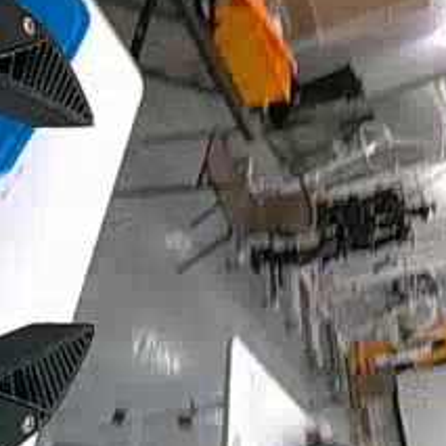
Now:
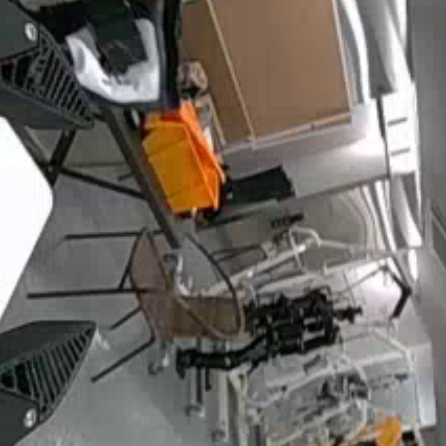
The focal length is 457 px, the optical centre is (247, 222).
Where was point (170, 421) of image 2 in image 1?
[247, 313]
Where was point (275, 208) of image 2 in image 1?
[344, 107]
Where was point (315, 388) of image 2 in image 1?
[384, 285]
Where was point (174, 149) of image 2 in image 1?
[245, 35]
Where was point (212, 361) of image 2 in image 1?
[284, 258]
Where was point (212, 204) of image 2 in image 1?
[284, 97]
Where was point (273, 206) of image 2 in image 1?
[342, 105]
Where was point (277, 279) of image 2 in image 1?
[348, 178]
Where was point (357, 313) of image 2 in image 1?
[429, 212]
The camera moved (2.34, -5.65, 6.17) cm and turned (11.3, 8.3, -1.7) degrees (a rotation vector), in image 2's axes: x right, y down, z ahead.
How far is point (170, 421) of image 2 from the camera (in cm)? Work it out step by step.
Match in image 1: (247, 313)
Lens distortion: small
Without the rotation = (247, 313) rotated by (-11.3, -8.3, 1.7) degrees = (174, 413)
Shift in y = 413 - 421 = -8 px, too small to triangulate
Estimated depth: about 289.3 cm
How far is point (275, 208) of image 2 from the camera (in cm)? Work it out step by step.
Match in image 1: (344, 107)
Lens distortion: small
Without the rotation = (344, 107) rotated by (-11.3, -8.3, 1.7) degrees = (276, 203)
Shift in y = 203 - 208 = -5 px, too small to triangulate
Estimated depth: about 518.4 cm
